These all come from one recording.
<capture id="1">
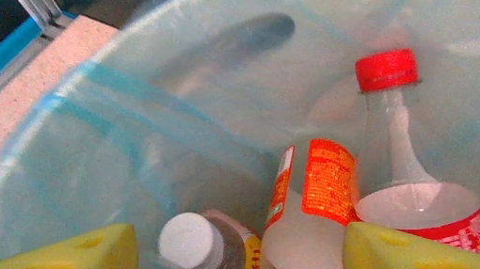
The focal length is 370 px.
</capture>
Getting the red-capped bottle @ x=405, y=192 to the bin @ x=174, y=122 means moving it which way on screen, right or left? left
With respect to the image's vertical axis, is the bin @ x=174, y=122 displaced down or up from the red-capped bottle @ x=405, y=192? up
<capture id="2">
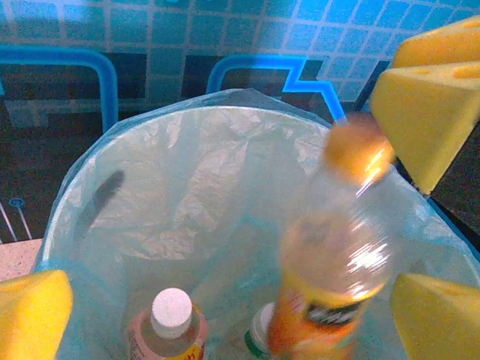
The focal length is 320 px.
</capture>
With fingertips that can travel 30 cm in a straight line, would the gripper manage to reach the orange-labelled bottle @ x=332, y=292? yes
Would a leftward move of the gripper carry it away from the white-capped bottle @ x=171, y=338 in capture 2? no
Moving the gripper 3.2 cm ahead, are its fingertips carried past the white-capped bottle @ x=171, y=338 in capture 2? no
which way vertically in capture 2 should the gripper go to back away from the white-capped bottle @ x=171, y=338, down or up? up
